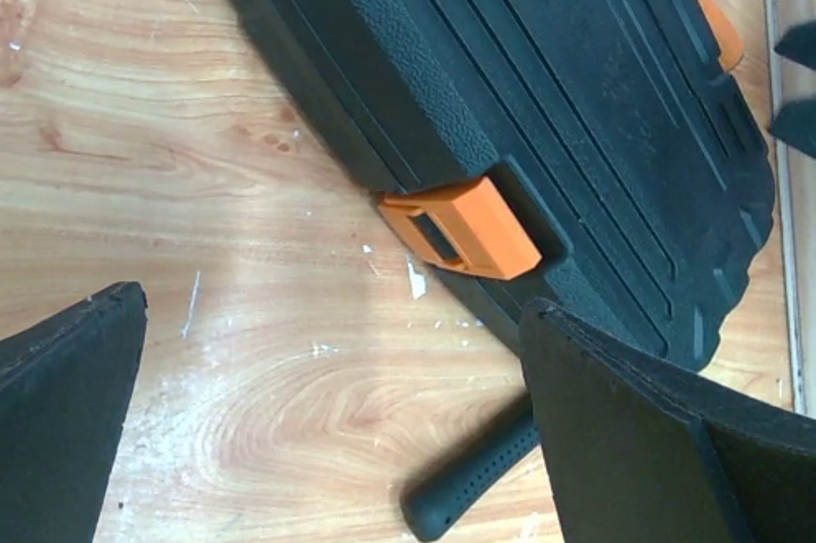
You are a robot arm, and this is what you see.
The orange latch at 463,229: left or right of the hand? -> From what I can see, right.
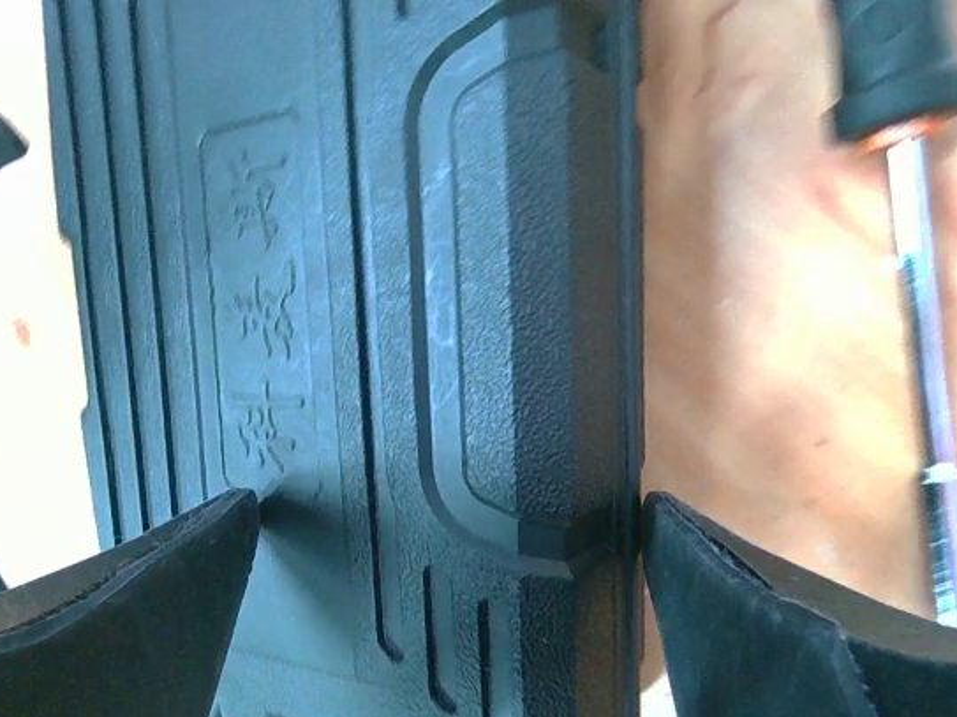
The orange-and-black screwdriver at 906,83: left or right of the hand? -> From what I can see, right.
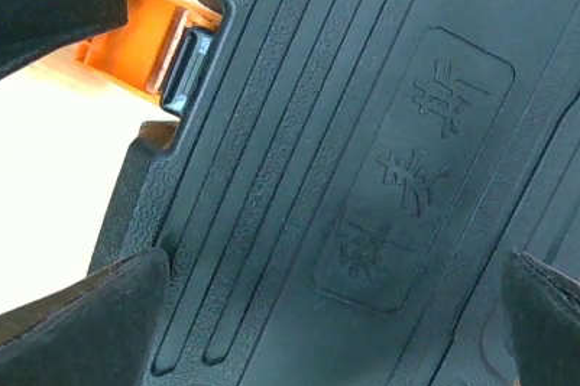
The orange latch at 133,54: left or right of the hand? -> From what I can see, left.
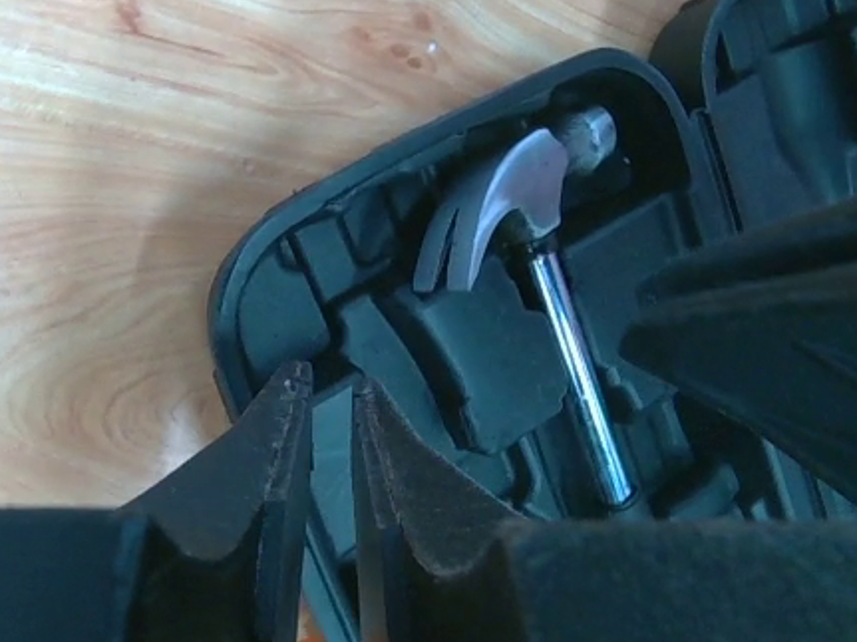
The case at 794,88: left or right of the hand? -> From what I can see, right.
